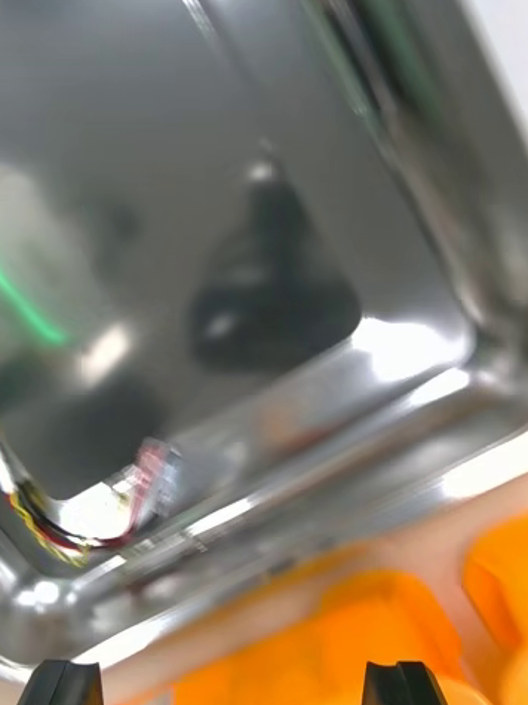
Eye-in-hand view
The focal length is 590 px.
<question>Depth reading at pixel (233, 150) in meters? Roughly is fine. Tell me briefly.</question>
<answer>Looking through the camera, pixel (233, 150) is about 0.20m away.</answer>
<question>Depth reading at pixel (257, 520) in meters? Roughly is fine. Tell me briefly.</question>
<answer>The camera is separated from pixel (257, 520) by 0.22m.</answer>
<question>Find which of pixel (76, 221) and pixel (300, 624) lies farther from the camera. Tell me briefly.</question>
<answer>Comparing how far pixel (76, 221) and pixel (300, 624) are from the camera, the farther is pixel (300, 624).</answer>
<question>I'm trying to tell which is farther from the camera, pixel (42, 536) or pixel (341, 168). Tell me briefly.</question>
<answer>Comparing pixel (42, 536) with pixel (341, 168), the object at greater depth is pixel (42, 536).</answer>
<question>Find the distance between pixel (128, 370) and the camera. Use meters. Roughly is fine. Tell me briefly.</question>
<answer>From the lens, pixel (128, 370) is about 0.21m away.</answer>
<question>Measure pixel (128, 370) to pixel (42, 536), straight line. Use meters. Roughly is fine. Tell me briefly.</question>
<answer>A straight line from pixel (128, 370) to pixel (42, 536) would be 0.08m long.</answer>
